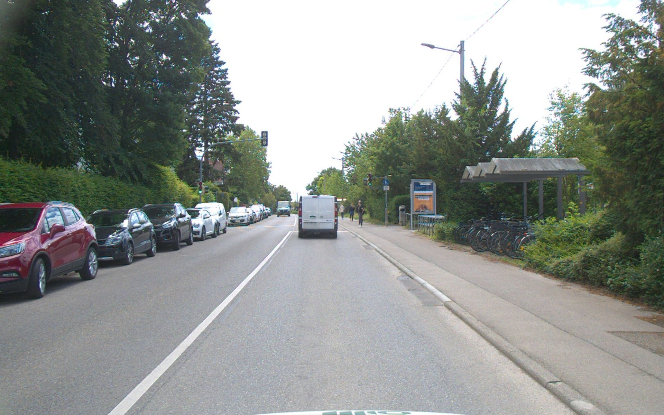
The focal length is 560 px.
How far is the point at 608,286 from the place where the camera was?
998 cm

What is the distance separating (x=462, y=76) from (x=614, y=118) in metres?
14.0

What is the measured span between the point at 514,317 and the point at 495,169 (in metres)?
12.4

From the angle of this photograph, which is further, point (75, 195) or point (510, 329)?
point (75, 195)

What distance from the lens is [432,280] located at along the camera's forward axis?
10.9 meters

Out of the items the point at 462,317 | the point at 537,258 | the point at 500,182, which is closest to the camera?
the point at 462,317

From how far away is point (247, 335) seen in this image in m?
6.58

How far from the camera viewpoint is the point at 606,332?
6.53 meters

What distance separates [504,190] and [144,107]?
61.7 feet

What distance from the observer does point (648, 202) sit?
27.6ft

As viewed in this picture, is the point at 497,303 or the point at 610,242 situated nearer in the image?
the point at 497,303

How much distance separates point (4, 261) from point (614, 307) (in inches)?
375

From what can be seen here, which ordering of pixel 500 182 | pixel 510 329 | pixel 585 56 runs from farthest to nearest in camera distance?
pixel 500 182, pixel 585 56, pixel 510 329

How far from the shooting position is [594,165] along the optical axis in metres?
10.1

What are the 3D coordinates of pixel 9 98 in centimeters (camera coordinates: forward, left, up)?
(1785, 1048, 323)

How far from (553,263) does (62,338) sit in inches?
376

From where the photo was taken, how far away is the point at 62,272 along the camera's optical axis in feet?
35.4

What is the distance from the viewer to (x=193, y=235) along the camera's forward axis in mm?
23336

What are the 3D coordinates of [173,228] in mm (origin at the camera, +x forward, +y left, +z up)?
(19809, 5812, -809)

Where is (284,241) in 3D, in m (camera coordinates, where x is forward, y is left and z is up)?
(23.10, 2.18, -1.46)

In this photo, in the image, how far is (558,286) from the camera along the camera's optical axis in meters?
10.3

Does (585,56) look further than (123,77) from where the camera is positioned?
No

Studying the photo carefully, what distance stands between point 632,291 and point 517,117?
14811 mm
